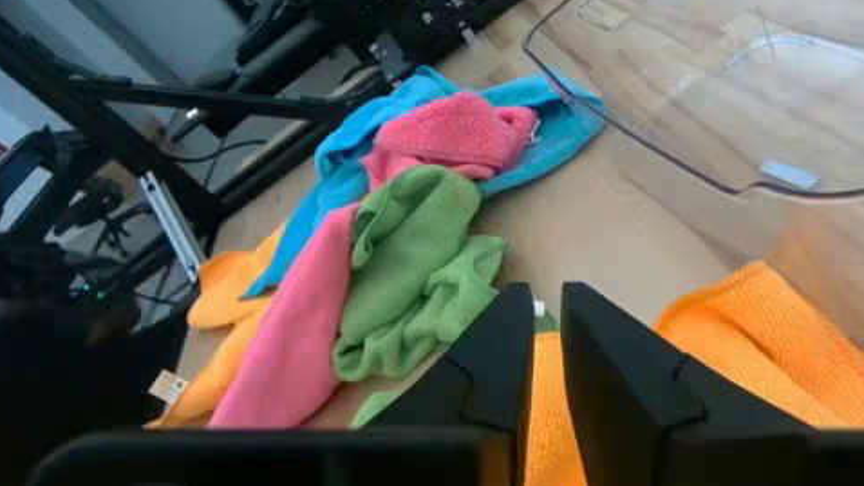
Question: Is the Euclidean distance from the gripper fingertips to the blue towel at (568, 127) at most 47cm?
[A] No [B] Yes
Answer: B

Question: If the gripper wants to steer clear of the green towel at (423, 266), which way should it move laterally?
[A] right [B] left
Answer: A

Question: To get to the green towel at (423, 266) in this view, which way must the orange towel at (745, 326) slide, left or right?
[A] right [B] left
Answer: B

